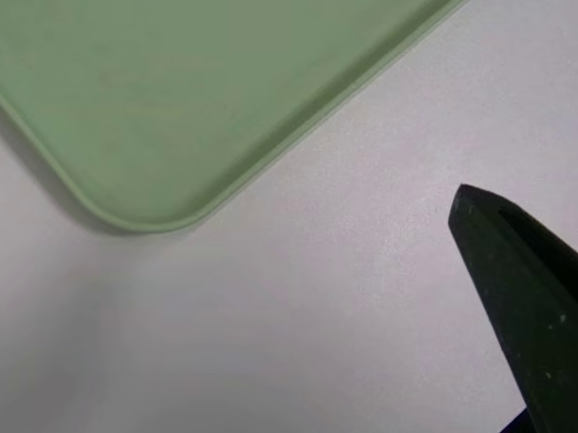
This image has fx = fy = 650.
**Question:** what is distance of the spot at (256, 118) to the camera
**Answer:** 25.0 cm

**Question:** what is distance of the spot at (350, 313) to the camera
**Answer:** 25.8 cm

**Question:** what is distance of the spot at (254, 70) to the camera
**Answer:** 25.2 cm

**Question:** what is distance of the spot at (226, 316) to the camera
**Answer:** 24.4 cm

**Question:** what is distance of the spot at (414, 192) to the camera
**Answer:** 26.9 cm

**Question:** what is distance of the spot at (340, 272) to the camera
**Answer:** 25.8 cm

